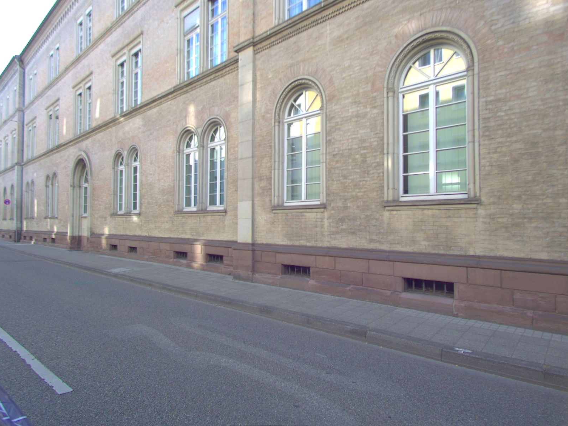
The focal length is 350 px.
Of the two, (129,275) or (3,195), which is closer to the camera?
(129,275)

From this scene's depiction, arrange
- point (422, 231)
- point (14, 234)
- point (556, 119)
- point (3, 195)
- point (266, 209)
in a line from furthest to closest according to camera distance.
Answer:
point (3, 195) > point (14, 234) > point (266, 209) > point (422, 231) > point (556, 119)

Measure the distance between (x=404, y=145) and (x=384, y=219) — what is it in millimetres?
1361

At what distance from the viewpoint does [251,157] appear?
8.85 m

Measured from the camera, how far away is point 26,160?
26312 millimetres

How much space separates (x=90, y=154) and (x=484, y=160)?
17.5m

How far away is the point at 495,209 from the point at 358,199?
2.32 meters

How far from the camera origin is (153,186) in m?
12.9

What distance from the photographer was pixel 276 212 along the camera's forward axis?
8295 millimetres

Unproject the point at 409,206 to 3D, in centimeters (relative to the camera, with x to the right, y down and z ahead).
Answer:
(218, -10, 622)

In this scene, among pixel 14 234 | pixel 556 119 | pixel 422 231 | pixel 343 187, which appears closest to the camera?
pixel 556 119

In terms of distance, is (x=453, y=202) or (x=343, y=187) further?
(x=343, y=187)

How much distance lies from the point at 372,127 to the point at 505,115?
6.99 feet

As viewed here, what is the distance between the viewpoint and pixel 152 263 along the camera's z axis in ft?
40.7

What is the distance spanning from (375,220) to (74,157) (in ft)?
59.9

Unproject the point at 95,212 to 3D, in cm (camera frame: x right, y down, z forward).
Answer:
(-901, -1, 1663)

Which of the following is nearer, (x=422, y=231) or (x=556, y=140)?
(x=556, y=140)

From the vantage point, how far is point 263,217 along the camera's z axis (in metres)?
8.64

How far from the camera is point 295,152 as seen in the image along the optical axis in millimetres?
8883

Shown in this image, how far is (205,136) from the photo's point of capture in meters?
11.0

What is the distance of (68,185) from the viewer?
19.6m

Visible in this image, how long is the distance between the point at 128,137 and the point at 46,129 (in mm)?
12734

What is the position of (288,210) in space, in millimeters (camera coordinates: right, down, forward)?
(97, -63, 8066)
